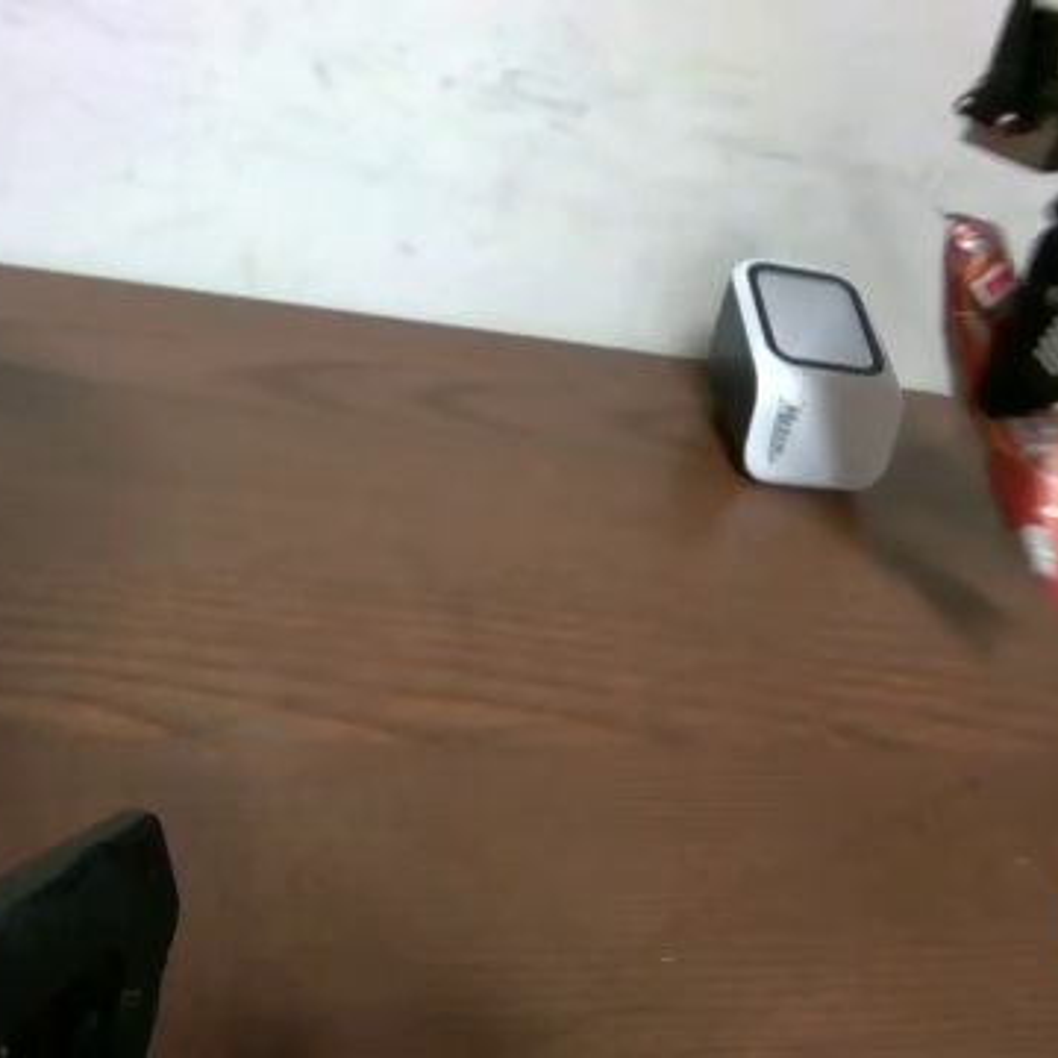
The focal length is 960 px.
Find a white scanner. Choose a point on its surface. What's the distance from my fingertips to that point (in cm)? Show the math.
Where the fingertips would meet: pixel (612, 869), depth ≈ 9.5 cm
White scanner: pixel (806, 412), depth ≈ 48.9 cm
Forward = object depth − fingertip depth = 48.9 − 9.5 = 39.4 cm
Right of the fingertips ≈ 9.6 cm
Down from the fingertips ≈ -9.4 cm
Total distance = √(forward² + right² + down²) = √(39.4² + 9.6² + (-9.4)²) = 41.6 cm
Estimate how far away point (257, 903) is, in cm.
25.6
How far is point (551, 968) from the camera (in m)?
0.261
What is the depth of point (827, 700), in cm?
38.3
